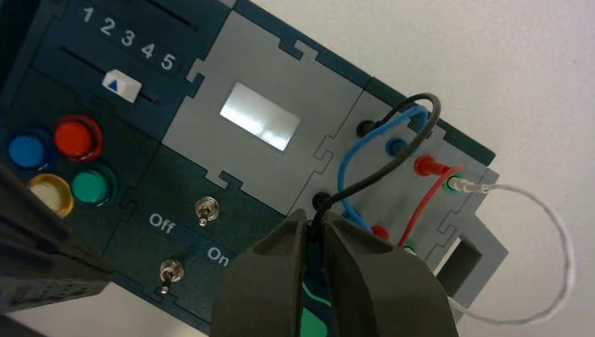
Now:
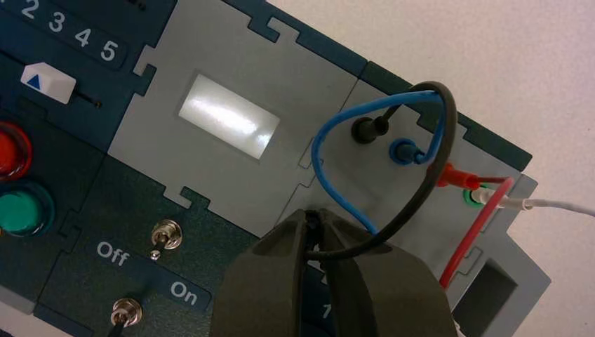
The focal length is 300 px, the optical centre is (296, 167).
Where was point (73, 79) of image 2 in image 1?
[139, 83]
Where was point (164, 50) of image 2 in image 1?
[211, 62]
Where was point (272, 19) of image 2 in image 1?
[297, 41]
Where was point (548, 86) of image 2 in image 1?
[519, 97]
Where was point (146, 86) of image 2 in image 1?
[196, 90]
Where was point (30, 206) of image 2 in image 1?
[99, 182]
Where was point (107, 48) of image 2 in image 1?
[167, 59]
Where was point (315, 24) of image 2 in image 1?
[326, 39]
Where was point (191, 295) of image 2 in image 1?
[224, 258]
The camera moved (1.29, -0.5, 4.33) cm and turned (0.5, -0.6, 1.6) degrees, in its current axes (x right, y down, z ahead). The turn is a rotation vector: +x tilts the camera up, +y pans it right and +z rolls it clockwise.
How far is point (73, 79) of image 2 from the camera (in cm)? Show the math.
Match in image 1: (139, 83)
Lens distortion: small
Corrected for the turn = (139, 83) rotated by (-0.5, 0.6, -1.6) degrees = (141, 91)
Disparity in x = 141 - 73 = 68 px
Pixels from centre = 141 - 296 = -155 px
Depth = (focal length · move right - pixels from centre · move ahead) / disparity = (300 · 1.29 - (-155) · 4.33) / 68 = (387 - (-671.15)) / 68 = 1058.15 / 68 = 15.6 cm
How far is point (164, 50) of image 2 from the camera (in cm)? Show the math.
Match in image 1: (211, 62)
Lens distortion: small
Corrected for the turn = (211, 62) rotated by (-0.5, 0.6, -1.6) degrees = (212, 68)
Disparity in x = 212 - 164 = 48 px
Pixels from centre = 212 - 296 = -84 px
Depth = (focal length · move right - pixels from centre · move ahead) / disparity = (300 · 1.29 - (-84) · 4.33) / 48 = (387 - (-363.72)) / 48 = 750.72 / 48 = 15.6 cm
